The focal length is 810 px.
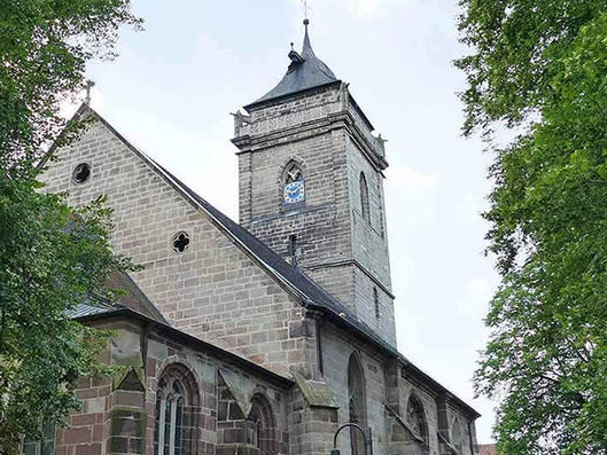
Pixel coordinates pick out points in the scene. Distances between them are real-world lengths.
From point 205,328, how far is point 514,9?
10854 millimetres

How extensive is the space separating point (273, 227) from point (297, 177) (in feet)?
7.21

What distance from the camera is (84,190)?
21.9 m

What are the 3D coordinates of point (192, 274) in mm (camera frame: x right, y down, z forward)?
(-2779, 1174, 19924)

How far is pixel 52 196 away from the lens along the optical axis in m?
11.9

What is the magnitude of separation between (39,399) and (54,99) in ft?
14.9

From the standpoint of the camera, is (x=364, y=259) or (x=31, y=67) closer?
(x=31, y=67)

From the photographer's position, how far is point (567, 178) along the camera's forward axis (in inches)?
391

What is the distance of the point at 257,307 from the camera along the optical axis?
743 inches

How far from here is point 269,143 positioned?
32.3 m

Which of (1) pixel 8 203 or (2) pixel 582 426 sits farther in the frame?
(2) pixel 582 426

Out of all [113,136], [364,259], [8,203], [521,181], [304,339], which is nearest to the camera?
[8,203]

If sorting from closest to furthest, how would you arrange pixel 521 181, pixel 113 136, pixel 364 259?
1. pixel 521 181
2. pixel 113 136
3. pixel 364 259

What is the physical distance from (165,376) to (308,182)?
1705cm

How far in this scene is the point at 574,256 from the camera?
10837 millimetres

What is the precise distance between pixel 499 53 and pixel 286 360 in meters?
8.76

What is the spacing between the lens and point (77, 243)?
40.9 feet

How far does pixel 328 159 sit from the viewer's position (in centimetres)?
3082

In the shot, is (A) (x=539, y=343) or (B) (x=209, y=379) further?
(A) (x=539, y=343)

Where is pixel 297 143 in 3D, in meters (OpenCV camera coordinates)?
(-0.25, -3.28, 31.85)

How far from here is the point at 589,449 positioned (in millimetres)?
29050

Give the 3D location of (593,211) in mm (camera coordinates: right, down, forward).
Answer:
(3580, -193, 10255)

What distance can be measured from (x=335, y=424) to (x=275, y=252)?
13213 mm
